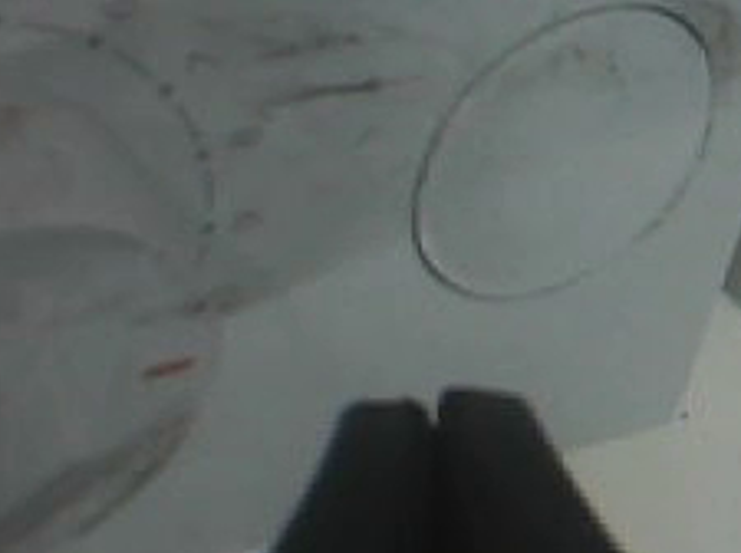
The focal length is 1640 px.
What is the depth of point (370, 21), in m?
0.139
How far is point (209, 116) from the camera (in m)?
0.136
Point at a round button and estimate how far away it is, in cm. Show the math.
Location: (571, 146)
Endpoints: (422, 255), (702, 51)
Apparent size = √((702 - 422)² + (255 - 51)²) = 346 px
Physical size ≈ 3.4 cm
Depth = focal length · physical size / apparent size = 1640 · 3.4 / 346 = 16.1 cm
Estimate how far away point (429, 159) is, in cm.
15.2
